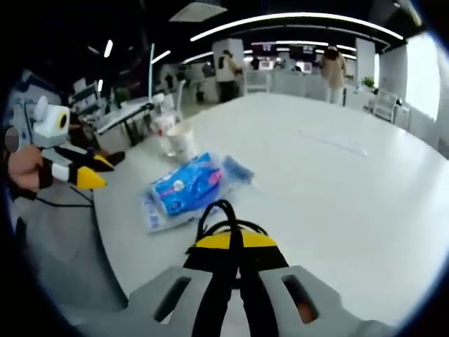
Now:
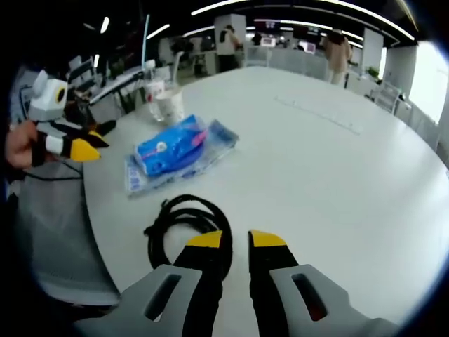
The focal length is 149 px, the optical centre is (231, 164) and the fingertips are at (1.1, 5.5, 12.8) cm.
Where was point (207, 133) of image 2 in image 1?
[223, 170]
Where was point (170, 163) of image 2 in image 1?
[189, 203]
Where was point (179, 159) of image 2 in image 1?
[197, 198]
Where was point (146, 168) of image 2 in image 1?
[164, 206]
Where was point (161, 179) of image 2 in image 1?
[181, 218]
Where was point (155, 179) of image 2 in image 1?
[175, 218]
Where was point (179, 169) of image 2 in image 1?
[199, 208]
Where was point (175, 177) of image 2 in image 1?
[196, 217]
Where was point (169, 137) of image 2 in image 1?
[185, 176]
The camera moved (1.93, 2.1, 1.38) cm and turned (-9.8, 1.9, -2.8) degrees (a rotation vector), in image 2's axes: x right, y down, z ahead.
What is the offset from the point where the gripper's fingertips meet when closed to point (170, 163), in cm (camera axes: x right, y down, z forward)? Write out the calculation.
In image 1: (189, 203)
Lens distortion: too large to triangulate
Estimated depth: about 23.3 cm
Right of the camera: about -10.2 cm
Down from the camera: about -0.1 cm
From the fingertips = (right, down, depth) - fingertips = (-10.2, -0.1, 23.3) - (1.1, 5.5, 12.8) = (-11.3, -5.6, 10.5) cm
If I closed now, would that point be between the fingertips? no
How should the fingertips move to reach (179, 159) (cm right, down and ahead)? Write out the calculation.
In image 1: (197, 198)
Lens distortion: too large to triangulate
Estimated depth: about 23.7 cm
Right of the camera: about -8.7 cm
Down from the camera: about -0.8 cm
From the fingertips = (right, down, depth) - fingertips = (-8.7, -0.8, 23.7) - (1.1, 5.5, 12.8) = (-9.8, -6.3, 10.9) cm
If I closed now, would that point be between the fingertips? no
